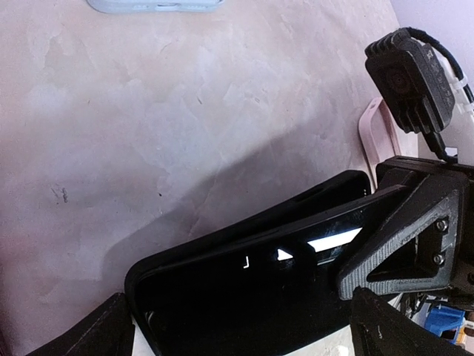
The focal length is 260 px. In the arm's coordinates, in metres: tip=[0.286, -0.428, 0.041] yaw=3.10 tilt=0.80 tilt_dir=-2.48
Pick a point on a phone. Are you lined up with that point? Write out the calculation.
Phone: at (245, 297)
Where the gripper would land if it went straight down: (229, 302)
Error right in the image ~ 0.006 m
Error up in the image ~ 0.001 m
Image right, in the arm's axes = (cos(yaw), sin(yaw)) = (cos(3.10), sin(3.10)) = (-0.999, 0.042)
Image up, in the arm's axes = (-sin(yaw), cos(yaw)) = (-0.042, -0.999)
Move = error right * image right + error up * image up = 0.006 * (-0.999, 0.042) + 0.001 * (-0.042, -0.999) = (-0.006, -0.001) m
Goal = tip + move = (0.286, -0.428) + (-0.006, -0.001) = (0.280, -0.429) m
Distance to move = sqrt((-0.006)**2 + (-0.001)**2) = 0.006 m
Lined up (within 0.02 m)? 0.006 < 0.02, so yes
